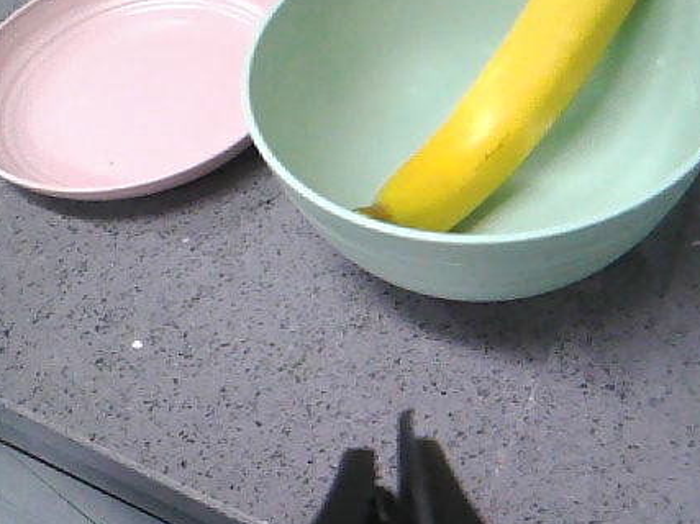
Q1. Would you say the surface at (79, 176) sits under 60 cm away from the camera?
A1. yes

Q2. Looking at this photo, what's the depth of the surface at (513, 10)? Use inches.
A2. around 16 in

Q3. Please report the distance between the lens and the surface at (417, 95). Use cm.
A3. around 42 cm

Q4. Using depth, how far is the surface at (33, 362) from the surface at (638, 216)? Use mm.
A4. around 274 mm

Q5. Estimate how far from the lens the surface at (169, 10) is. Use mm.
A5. around 522 mm

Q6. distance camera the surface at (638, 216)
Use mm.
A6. around 277 mm

